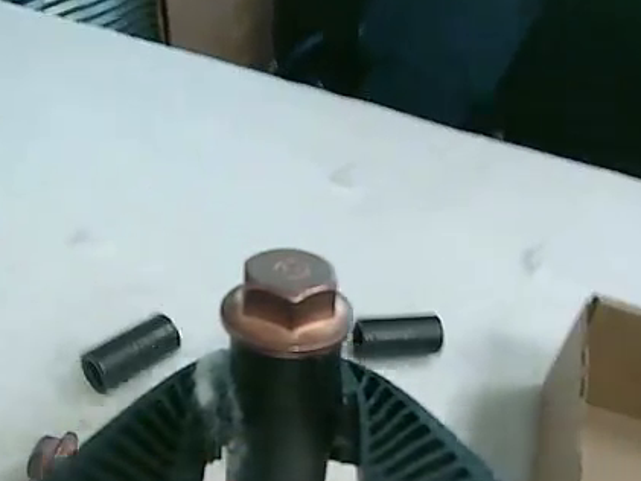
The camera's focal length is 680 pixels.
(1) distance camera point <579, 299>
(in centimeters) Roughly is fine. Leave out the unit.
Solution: 37
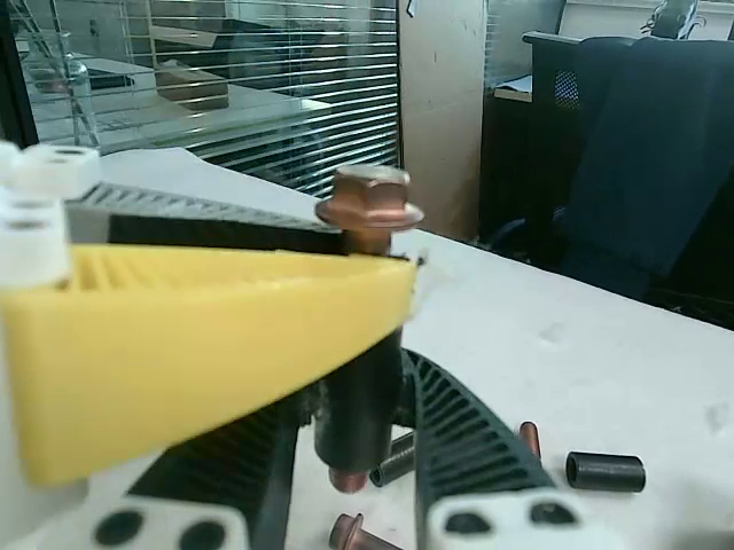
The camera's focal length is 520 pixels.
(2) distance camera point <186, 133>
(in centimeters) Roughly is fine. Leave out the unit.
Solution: 97
